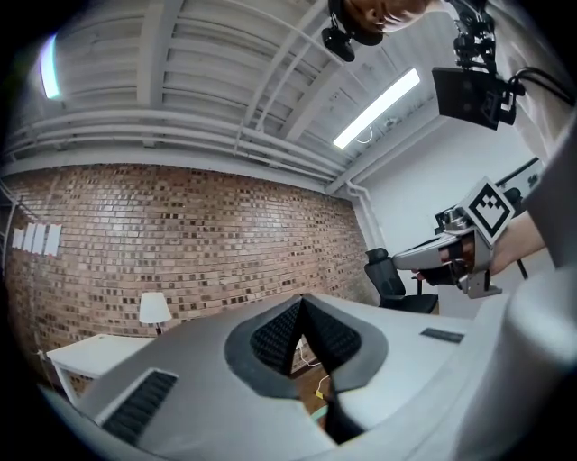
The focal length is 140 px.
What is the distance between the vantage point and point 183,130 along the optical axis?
0.879 m

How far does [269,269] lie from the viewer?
1282mm

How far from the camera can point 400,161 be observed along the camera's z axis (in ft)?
6.040

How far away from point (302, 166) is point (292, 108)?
80.7 cm

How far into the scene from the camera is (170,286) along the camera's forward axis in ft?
2.551

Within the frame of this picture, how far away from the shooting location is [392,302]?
1118 mm

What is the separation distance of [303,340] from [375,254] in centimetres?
125.6

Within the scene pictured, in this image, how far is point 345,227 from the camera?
2279mm

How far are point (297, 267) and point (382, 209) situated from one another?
1869mm

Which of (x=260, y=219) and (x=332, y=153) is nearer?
(x=260, y=219)

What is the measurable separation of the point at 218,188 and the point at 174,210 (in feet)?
1.597

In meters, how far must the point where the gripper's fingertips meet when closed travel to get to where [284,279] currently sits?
1.308

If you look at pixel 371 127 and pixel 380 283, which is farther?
pixel 371 127

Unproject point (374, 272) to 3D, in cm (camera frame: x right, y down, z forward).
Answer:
(92.1, 50.0, 135.7)

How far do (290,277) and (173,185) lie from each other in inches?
59.35

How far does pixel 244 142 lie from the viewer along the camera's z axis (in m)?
1.229

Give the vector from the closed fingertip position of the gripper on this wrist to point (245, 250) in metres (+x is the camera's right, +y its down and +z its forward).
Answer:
(-0.451, 0.159, 1.117)

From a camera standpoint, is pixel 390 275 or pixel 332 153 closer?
pixel 390 275

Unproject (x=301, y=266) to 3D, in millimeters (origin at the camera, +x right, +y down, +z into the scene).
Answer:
(99, 439, 1497)

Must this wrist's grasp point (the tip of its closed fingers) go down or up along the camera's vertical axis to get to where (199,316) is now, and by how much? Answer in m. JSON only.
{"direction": "down", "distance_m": 0.628}

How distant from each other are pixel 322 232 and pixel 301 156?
3.695 feet

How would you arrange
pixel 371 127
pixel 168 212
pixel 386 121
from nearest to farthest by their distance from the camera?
1. pixel 168 212
2. pixel 386 121
3. pixel 371 127

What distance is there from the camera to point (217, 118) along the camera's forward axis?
119.8 cm

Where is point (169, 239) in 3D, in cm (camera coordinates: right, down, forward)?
(-100.4, 9.6, 88.6)

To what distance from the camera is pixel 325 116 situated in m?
1.442

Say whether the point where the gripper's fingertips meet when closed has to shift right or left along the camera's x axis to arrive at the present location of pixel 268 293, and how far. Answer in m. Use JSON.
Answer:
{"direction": "left", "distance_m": 0.237}

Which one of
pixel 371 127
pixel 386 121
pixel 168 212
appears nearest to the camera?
pixel 168 212
